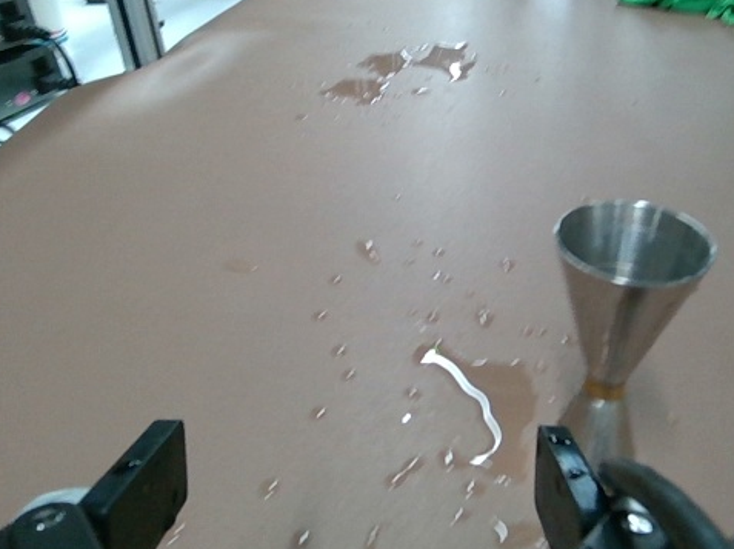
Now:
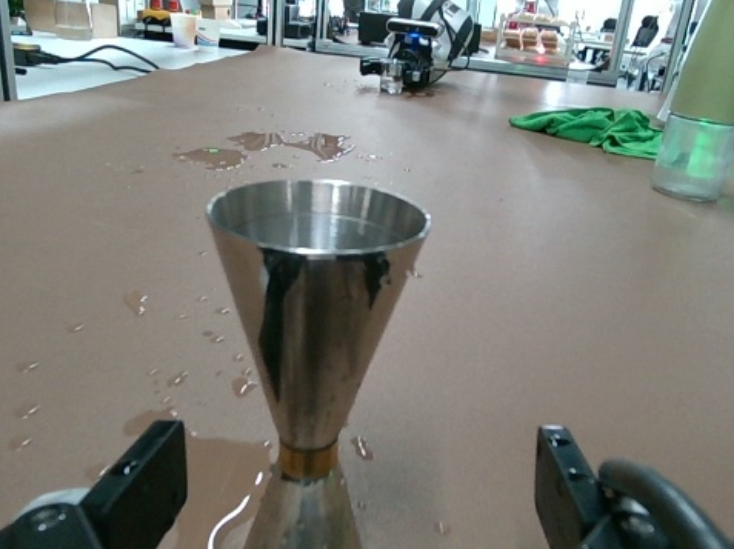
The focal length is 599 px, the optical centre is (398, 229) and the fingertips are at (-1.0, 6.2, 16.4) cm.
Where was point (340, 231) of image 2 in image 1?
[637, 242]
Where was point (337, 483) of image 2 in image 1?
[627, 402]
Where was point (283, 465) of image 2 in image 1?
[588, 392]
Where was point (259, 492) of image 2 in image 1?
[553, 403]
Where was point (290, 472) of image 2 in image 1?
[595, 397]
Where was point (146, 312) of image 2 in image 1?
[381, 259]
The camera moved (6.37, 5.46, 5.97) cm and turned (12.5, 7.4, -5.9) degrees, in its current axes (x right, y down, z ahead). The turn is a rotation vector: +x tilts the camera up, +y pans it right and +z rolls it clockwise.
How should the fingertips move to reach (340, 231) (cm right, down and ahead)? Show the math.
Same point in image 1: (637, 242)
Lens distortion: small
With the camera's turn undone = (637, 242) rotated by (-12.5, -7.4, 5.9) degrees = (548, 393)
Shift in x = 548 − 340 = 208 px
Pixels from centre = 548 − 398 = 150 px
Depth = (focal length × move right − pixels from centre × move ahead) ÷ shift = (599 × 6.37 − 150 × 5.97) ÷ 208 = (3815.63 − 895.5) ÷ 208 = 2920.13 ÷ 208 = 14.0 cm
Right of the camera = (x − centre x) × depth ÷ focal length = (340 − 398) × 14.0 ÷ 599 = -1.4 cm
Down from the camera = (y − centre y) × depth ÷ focal length = (231 − 229) × 14.0 ÷ 599 = 0.0 cm
From the fingertips = (right, down, depth) − fingertips = (-1.4, 0.0, 14.0) − (-1.0, 6.2, 16.4) = (-0.4, -6.2, -2.4) cm
Would the fingertips close on that exact spot? no
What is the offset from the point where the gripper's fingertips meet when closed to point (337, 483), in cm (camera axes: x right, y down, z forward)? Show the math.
Same point in image 1: (627, 402)
Lens distortion: small
With the camera's turn undone = (627, 402) rotated by (-12.5, -7.4, 5.9) degrees = (533, 566)
Shift in x = 533 − 337 = 196 px
Pixels from centre = 533 − 398 = 135 px
Depth = (focal length × move right − pixels from centre × move ahead) ÷ shift = (599 × 6.37 − 135 × 5.97) ÷ 196 = (3815.63 − 805.95) ÷ 196 = 3009.68 ÷ 196 = 15.4 cm
Right of the camera = (x − centre x) × depth ÷ focal length = (337 − 398) × 15.4 ÷ 599 = -1.6 cm
Down from the camera = (y − centre y) × depth ÷ focal length = (483 − 229) × 15.4 ÷ 599 = 6.5 cm
From the fingertips = (right, down, depth) − fingertips = (-1.6, 6.5, 15.4) − (-1.0, 6.2, 16.4) = (-0.6, 0.3, -1.0) cm
Would the fingertips close on that exact spot? yes
